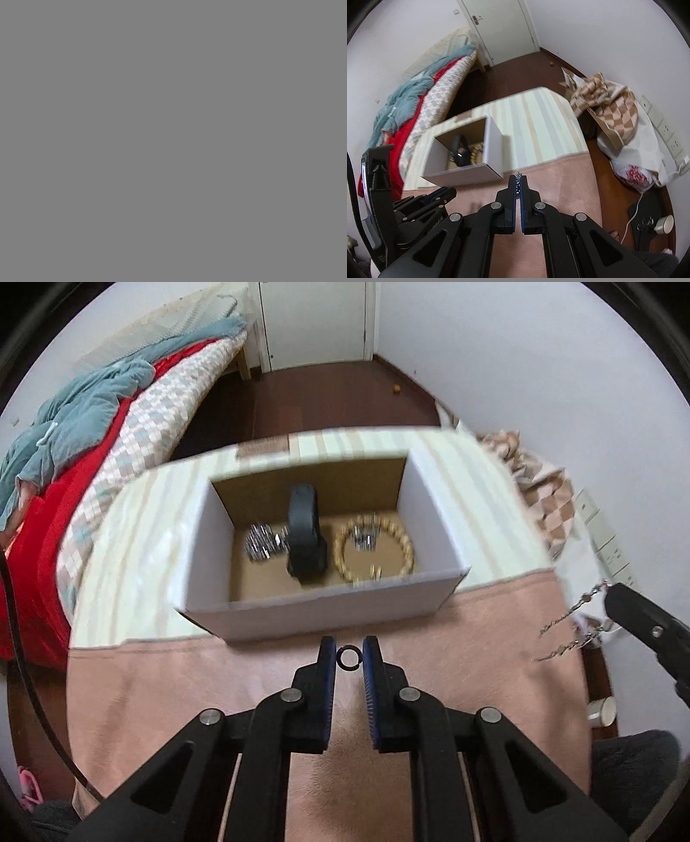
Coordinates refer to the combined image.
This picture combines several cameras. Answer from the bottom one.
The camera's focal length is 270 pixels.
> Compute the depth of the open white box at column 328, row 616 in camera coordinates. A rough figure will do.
The open white box at column 328, row 616 is at a depth of 18 cm.
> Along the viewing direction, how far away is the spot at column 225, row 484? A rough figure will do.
The spot at column 225, row 484 lies at roughly 20 cm from the camera.
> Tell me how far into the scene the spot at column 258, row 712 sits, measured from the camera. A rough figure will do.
The depth of the spot at column 258, row 712 is 7 cm.
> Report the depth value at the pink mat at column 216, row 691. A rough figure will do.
Relative to the camera, the pink mat at column 216, row 691 sits at a depth of 18 cm.
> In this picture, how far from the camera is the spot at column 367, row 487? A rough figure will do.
The scene depth at the spot at column 367, row 487 is 24 cm.
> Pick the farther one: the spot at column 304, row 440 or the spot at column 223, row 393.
Depth comparison of the spot at column 304, row 440 and the spot at column 223, row 393: the farther is the spot at column 223, row 393.
